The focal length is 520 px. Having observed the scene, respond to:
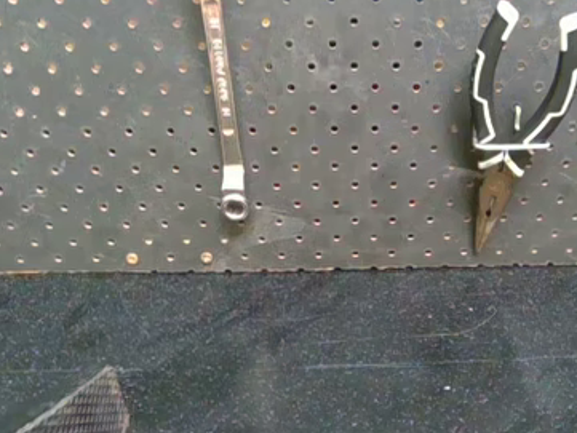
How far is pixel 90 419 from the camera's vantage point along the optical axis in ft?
0.318

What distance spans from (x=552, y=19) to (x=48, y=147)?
325 mm

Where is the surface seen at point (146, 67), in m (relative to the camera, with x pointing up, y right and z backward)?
(0.090, -0.085, -0.326)

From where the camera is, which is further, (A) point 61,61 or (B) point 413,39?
(A) point 61,61

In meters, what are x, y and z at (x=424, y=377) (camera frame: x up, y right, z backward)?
(-0.090, 0.076, -0.284)

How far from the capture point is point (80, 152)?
35.5cm

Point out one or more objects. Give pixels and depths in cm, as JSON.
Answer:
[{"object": "long metal wrench", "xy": [219, 59], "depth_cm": 31.4}]

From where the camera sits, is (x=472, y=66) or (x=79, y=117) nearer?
(x=472, y=66)

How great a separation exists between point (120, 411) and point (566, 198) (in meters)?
0.322

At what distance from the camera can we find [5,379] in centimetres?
31.3

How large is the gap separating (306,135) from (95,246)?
171mm

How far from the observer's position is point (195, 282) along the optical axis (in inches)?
14.76

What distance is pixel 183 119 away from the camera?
33.8 centimetres

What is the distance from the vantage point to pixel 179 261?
1.258ft

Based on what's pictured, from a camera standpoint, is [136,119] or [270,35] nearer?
[270,35]

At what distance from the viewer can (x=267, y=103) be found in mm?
327

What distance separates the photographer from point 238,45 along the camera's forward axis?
0.315 meters

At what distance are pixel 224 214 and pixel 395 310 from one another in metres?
0.133
